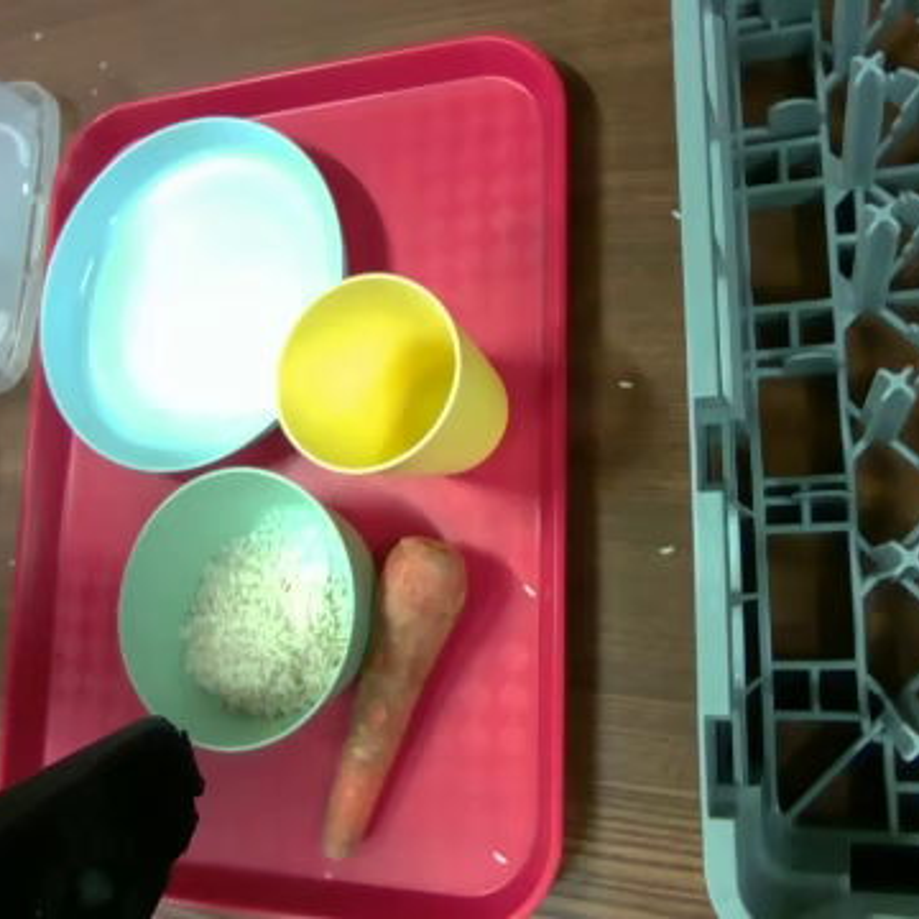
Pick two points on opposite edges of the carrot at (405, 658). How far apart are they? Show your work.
Actual size ≈ 12.8 cm
Opposite edges: (369, 823), (432, 542)
Size in the image = √((432 - 369)² + (823 - 542)²) = 288 px
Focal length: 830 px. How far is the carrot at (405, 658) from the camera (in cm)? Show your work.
Distance from the camera = focal length × actual size / size in the image = 830 × 12.8 / 288 = 36.9 cm
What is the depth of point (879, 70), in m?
0.258
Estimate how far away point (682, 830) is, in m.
0.333
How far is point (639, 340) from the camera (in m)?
0.368
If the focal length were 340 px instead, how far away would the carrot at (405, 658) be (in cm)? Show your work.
Distance from the camera = focal length × actual size / size in the image = 340 × 12.8 / 288 = 15.1 cm
